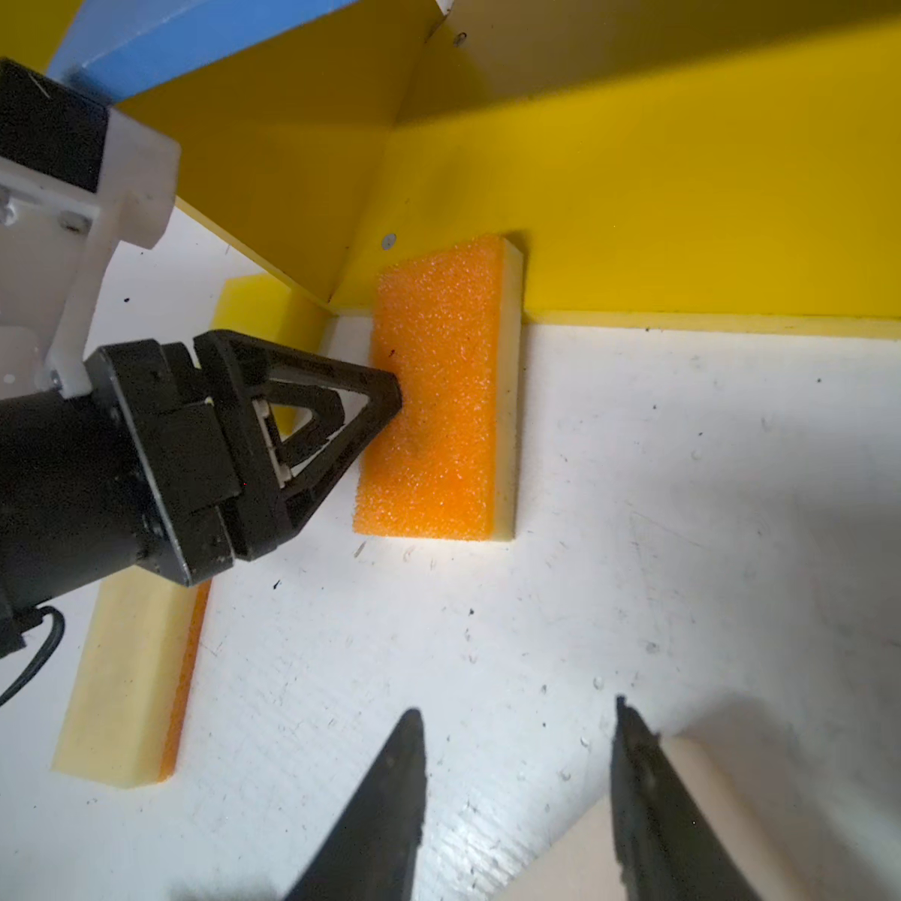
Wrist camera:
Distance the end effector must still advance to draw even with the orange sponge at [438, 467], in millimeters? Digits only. 116
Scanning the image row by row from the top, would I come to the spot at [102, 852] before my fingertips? no
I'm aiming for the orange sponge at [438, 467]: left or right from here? left
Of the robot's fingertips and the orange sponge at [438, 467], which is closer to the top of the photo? the orange sponge at [438, 467]
